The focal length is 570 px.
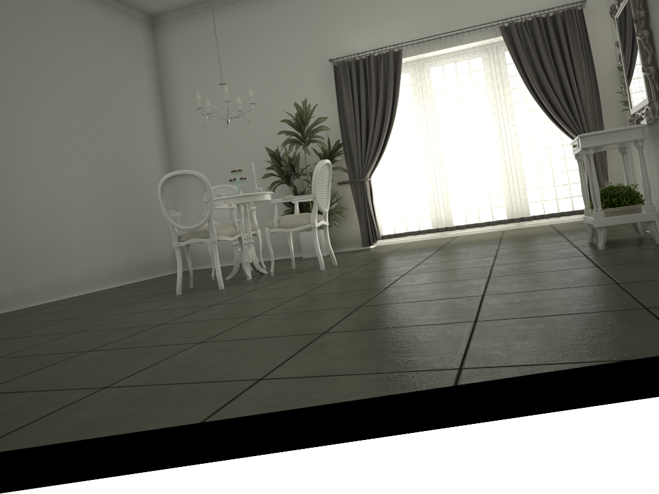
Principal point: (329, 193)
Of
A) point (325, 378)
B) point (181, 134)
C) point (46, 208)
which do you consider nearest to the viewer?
point (325, 378)

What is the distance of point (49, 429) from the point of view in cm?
156

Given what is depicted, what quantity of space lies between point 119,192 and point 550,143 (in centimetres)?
563

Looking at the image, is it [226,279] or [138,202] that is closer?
[226,279]

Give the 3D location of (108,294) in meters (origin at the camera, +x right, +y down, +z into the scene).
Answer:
(-2.37, 1.09, 6.09)

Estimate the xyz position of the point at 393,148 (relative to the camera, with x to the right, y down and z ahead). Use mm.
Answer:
(872, -605, 7737)

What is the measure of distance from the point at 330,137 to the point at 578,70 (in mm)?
3293

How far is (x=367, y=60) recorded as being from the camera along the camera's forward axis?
25.1 ft

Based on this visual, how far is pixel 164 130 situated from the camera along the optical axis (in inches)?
349

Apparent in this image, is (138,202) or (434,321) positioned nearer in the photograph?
(434,321)

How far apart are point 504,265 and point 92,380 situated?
2.66m

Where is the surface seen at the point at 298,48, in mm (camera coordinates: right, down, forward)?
(-442, -2093, 8210)

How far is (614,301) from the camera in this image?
2173 millimetres

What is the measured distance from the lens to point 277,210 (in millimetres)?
5482

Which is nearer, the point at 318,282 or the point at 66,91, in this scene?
the point at 318,282

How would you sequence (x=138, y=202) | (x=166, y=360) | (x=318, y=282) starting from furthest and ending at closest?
1. (x=138, y=202)
2. (x=318, y=282)
3. (x=166, y=360)

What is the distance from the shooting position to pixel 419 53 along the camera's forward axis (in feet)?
25.0

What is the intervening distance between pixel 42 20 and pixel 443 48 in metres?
5.00

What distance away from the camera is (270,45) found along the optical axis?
834cm

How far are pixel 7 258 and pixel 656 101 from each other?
5980 millimetres

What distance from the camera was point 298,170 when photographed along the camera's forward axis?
24.4 ft

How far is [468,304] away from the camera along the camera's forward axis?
8.32 ft

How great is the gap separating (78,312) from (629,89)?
15.4ft
